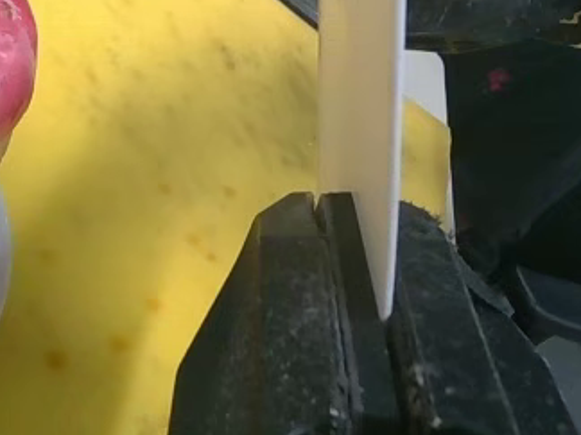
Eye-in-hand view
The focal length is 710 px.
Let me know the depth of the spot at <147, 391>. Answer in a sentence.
It's about 17.2cm away.
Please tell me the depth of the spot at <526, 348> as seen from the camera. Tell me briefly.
Looks like 6.6cm.
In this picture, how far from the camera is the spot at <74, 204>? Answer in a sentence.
It's roughly 19.2cm from the lens.
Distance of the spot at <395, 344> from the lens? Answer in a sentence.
It's about 6.3cm away.
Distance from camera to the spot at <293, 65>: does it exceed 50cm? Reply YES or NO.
NO
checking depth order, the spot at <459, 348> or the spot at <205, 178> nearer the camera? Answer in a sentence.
The closer one is the spot at <459, 348>.
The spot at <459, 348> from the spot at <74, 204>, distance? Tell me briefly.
Straight line: 15.0cm.
